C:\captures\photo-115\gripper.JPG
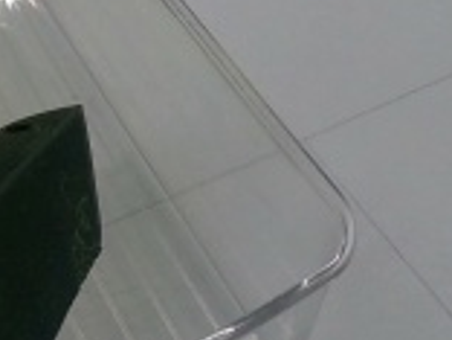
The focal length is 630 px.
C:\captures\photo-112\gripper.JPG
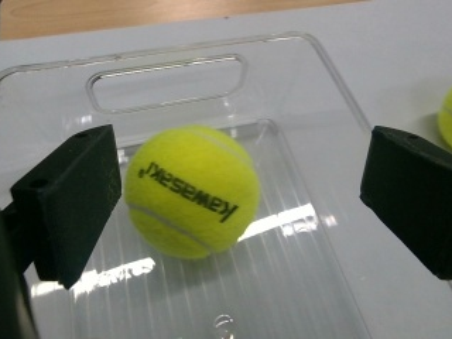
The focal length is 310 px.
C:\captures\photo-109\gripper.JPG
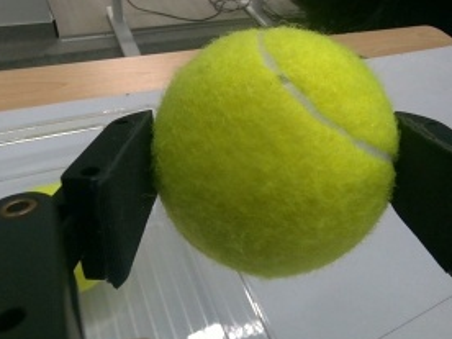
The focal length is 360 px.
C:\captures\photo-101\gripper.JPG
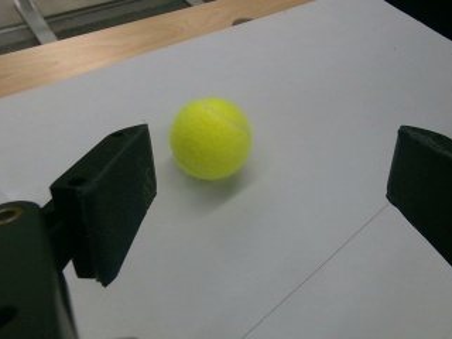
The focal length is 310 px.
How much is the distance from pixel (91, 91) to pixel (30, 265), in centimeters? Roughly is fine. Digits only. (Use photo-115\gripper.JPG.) 14
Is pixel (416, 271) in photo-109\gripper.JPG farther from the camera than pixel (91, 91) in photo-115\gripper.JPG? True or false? True
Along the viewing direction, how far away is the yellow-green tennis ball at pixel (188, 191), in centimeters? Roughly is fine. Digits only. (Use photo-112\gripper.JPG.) 13
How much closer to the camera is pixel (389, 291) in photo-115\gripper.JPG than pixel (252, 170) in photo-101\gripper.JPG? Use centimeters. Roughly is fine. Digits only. 10
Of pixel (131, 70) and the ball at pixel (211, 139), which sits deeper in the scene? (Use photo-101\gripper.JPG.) pixel (131, 70)
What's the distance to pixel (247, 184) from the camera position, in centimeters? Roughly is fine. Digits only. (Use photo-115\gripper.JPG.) 20
